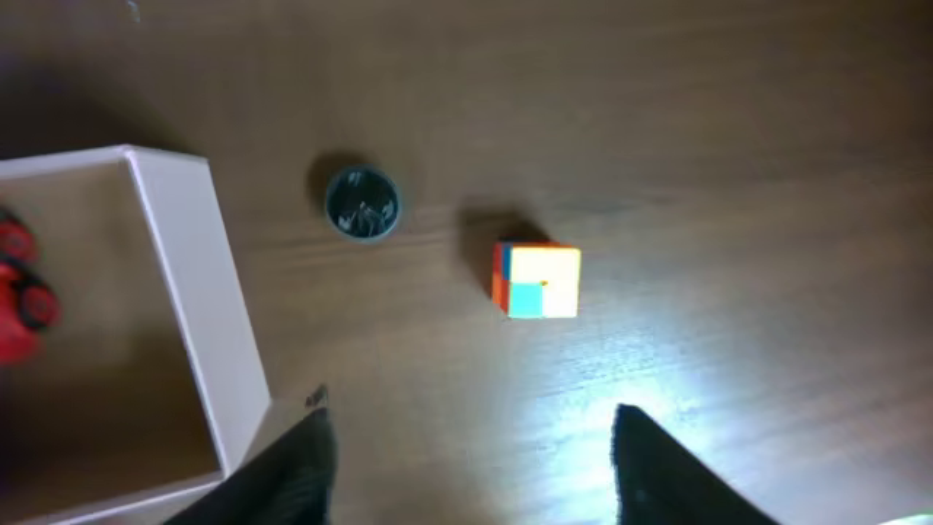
Query: What forward advance puts the fingertips level with the red toy car, in centimeters? Answer in a sentence.
Result: The forward offset of the red toy car from the gripper's fingertips along the gripper's pointing direction is 18.9 cm.
Query: how much do we shift the wrist sideways to center the fingers on the red toy car
Use centimeters. Answer in a sentence.
Result: The side offset from the fingertips to the red toy car works out to 28.0 cm to the left.
